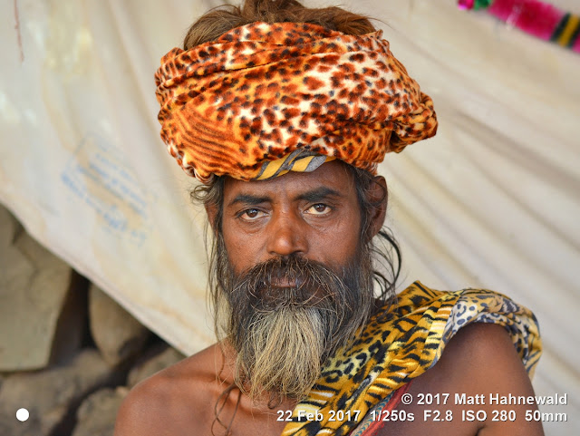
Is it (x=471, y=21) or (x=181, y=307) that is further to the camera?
(x=181, y=307)

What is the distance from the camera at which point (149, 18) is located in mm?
3004

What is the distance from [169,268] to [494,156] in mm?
1657

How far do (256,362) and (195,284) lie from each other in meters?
1.45

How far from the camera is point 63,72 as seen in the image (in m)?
3.16

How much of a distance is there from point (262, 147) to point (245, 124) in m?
0.07

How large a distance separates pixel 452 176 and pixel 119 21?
1.69 metres

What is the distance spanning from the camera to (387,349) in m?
1.78

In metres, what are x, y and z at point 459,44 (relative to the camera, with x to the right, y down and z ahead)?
(0.64, -0.66, 2.43)

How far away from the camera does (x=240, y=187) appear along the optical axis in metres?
1.80

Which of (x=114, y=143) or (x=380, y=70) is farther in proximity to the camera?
(x=114, y=143)

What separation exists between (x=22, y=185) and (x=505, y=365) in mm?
2562

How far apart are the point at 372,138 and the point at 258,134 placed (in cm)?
33

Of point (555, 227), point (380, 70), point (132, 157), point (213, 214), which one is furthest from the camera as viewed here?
point (132, 157)

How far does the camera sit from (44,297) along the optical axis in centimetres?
354

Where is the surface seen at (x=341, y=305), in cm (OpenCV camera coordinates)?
(14, 24, 178)

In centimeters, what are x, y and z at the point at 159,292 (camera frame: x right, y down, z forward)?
(-66, 38, 323)

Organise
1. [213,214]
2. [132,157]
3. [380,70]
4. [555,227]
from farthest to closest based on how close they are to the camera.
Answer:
1. [132,157]
2. [555,227]
3. [213,214]
4. [380,70]

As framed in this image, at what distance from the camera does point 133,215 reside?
322cm

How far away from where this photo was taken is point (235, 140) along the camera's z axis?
1.68 metres

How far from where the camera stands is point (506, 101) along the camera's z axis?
2373mm

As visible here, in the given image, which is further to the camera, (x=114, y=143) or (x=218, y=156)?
(x=114, y=143)

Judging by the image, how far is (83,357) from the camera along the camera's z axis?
3613 mm
